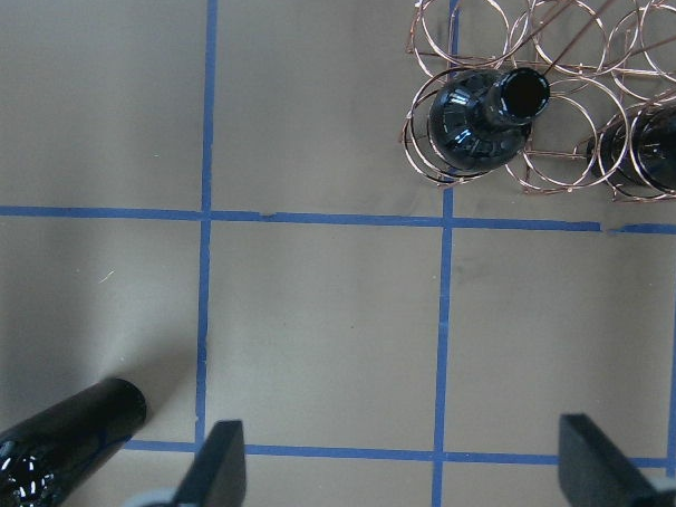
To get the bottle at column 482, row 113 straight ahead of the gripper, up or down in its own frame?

Up.

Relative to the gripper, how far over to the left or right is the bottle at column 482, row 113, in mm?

Right by 59 mm.

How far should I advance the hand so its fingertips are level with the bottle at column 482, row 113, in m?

About 0.151 m.

